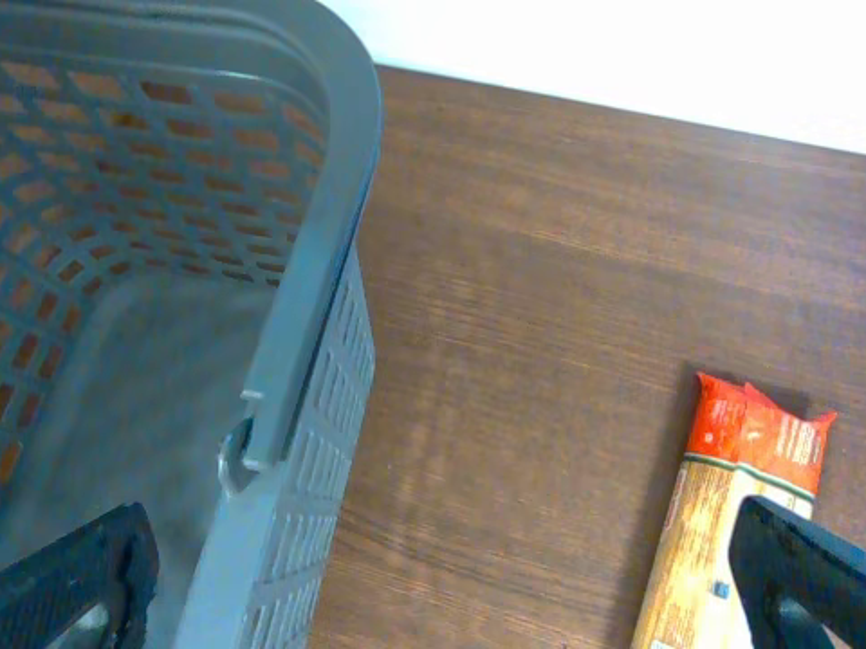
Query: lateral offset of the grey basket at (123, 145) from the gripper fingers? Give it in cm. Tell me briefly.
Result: Around 18 centimetres left.
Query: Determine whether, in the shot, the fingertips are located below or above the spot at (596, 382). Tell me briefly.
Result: The fingertips appear below the spot at (596, 382) in the shot.
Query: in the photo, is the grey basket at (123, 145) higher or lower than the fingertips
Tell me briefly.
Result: The grey basket at (123, 145) is higher in the photo.
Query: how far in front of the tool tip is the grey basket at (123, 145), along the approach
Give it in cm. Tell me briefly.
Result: 26 centimetres more.
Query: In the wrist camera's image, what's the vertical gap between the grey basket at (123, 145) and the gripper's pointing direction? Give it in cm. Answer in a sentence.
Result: Moving 2 centimetres up aligns it.
